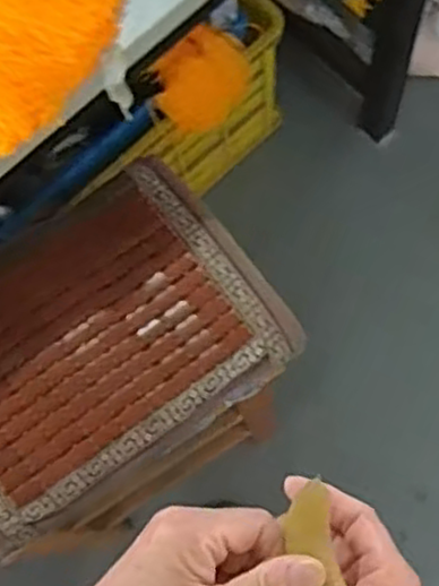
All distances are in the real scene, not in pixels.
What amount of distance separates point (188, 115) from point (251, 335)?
54.7 centimetres

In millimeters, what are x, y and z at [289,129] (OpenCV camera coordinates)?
(132, -301, 1493)

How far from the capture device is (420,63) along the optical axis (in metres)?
1.393

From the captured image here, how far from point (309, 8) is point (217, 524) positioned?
1.139 m

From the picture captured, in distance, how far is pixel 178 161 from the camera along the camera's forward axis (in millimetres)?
1261

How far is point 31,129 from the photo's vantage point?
674 mm

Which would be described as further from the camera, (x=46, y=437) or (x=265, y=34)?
(x=265, y=34)

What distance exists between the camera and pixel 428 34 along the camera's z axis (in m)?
1.351

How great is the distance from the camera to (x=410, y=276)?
1.371 metres

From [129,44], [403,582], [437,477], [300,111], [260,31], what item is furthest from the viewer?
[300,111]

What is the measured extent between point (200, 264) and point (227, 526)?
42.9 cm

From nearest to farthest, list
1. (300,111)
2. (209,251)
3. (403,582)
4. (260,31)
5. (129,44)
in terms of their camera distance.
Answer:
1. (403,582)
2. (129,44)
3. (209,251)
4. (260,31)
5. (300,111)

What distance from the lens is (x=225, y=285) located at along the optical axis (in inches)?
30.02

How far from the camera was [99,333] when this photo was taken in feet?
2.492

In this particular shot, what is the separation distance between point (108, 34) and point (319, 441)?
2.675 feet

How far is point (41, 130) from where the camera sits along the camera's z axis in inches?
26.93

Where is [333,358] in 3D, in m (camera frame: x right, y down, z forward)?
(0.199, 0.114, 1.372)

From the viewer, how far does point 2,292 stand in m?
0.791

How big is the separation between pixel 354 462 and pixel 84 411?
0.730m

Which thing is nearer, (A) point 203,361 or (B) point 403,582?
(B) point 403,582

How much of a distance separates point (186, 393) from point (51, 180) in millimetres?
522

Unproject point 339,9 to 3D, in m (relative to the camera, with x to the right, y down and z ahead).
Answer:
(0.201, -0.465, 1.331)

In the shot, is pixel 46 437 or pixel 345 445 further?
pixel 345 445
